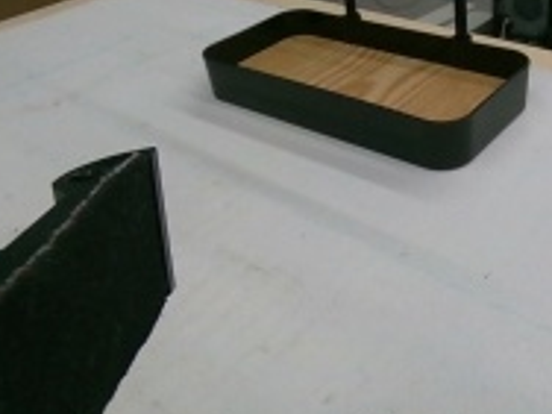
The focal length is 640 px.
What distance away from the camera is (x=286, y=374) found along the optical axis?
0.786 ft

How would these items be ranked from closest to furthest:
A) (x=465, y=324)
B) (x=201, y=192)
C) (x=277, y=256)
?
1. (x=465, y=324)
2. (x=277, y=256)
3. (x=201, y=192)

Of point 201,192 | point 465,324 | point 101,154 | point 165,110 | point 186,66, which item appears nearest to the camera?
point 465,324

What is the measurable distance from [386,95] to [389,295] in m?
0.16

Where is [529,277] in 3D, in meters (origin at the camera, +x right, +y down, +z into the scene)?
(0.105, 0.030, 0.254)

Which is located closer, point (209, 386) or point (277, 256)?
point (209, 386)

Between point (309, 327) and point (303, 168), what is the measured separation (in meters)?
0.11

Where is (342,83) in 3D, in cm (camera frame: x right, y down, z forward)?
(4.3, -7.9, 40.5)

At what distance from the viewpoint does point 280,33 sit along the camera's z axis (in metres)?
0.47

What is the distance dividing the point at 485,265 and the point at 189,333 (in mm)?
124

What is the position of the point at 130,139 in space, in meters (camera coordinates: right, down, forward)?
(-0.086, -0.042, 0.407)

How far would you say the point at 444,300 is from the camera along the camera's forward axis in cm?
25.2

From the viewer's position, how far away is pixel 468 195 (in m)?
0.30

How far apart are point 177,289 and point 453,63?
8.88 inches

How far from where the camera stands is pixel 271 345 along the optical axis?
0.830 ft

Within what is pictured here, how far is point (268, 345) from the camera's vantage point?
25.2 cm

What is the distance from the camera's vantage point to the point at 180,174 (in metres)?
0.36

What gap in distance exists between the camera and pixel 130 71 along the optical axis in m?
0.49

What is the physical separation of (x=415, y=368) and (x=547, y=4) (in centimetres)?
143.3

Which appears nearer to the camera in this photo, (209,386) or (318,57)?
(209,386)

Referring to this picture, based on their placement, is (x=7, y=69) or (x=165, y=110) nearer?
(x=165, y=110)

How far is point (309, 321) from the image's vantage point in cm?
25.8

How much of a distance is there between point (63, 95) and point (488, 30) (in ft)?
4.63
